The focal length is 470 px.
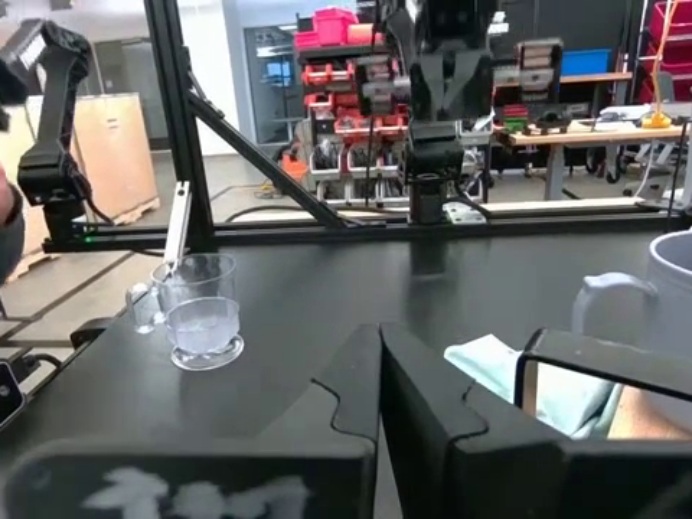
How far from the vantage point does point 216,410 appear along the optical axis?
357 mm

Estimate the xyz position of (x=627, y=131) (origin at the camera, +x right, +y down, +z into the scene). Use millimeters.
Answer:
(1137, -516, 1915)

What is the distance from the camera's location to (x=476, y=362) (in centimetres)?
33.3

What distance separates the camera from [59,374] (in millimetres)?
410

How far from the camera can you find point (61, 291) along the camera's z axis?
97.52 inches

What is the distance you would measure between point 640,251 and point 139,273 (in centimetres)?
263.2

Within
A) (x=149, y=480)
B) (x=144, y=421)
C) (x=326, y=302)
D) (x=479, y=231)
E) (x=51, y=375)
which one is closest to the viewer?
(x=149, y=480)

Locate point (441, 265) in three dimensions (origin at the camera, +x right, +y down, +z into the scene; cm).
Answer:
(11.8, 0.8, 58.3)

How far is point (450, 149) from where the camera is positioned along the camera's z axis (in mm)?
654

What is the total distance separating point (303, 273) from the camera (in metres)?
0.591

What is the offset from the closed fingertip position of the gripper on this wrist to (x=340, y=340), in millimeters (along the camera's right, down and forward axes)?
(-12, 58, 332)

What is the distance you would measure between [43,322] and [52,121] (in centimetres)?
187.7

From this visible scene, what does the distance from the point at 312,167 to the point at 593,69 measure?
7.826 ft

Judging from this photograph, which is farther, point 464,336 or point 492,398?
point 464,336

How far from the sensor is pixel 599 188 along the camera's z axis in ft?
10.910

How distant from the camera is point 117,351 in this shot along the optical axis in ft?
1.464

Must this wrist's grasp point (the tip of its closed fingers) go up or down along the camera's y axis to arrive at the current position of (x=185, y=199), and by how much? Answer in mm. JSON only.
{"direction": "up", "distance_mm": 104}

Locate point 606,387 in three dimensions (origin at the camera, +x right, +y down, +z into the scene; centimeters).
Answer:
(16.3, 8.0, 29.7)

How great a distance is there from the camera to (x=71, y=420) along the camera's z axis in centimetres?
35.2

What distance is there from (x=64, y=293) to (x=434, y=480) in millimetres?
2845

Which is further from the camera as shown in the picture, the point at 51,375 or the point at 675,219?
the point at 675,219

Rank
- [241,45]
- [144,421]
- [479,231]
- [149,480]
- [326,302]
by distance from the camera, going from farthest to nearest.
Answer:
[241,45] → [479,231] → [326,302] → [144,421] → [149,480]

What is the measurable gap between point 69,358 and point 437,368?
45.5 cm

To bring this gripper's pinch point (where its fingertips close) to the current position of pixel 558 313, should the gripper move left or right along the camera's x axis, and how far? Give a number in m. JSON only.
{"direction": "right", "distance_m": 0.200}

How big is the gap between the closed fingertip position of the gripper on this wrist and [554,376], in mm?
265

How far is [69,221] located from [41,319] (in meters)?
1.855

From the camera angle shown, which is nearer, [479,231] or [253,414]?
[253,414]
